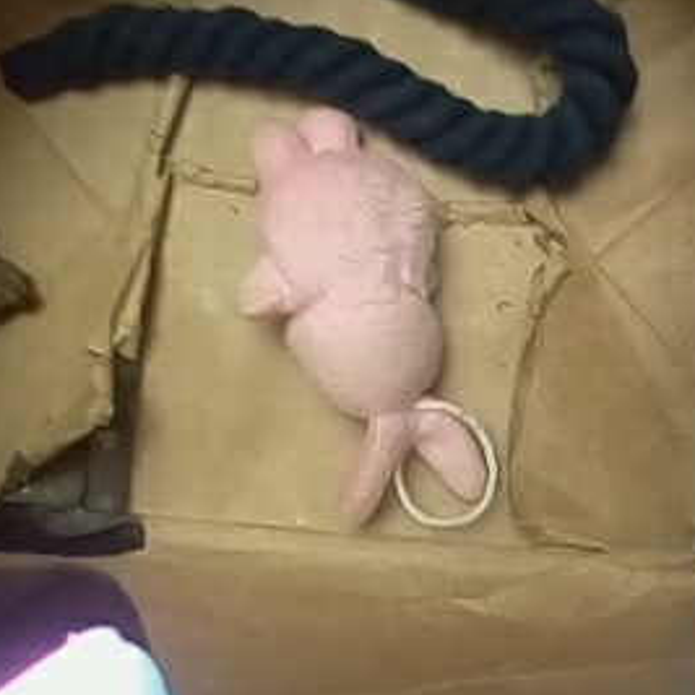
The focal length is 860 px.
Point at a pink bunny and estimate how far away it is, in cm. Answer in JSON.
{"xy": [350, 303], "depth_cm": 20.1}
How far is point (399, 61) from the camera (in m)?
0.231
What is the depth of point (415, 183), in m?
0.213
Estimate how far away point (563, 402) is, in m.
0.222
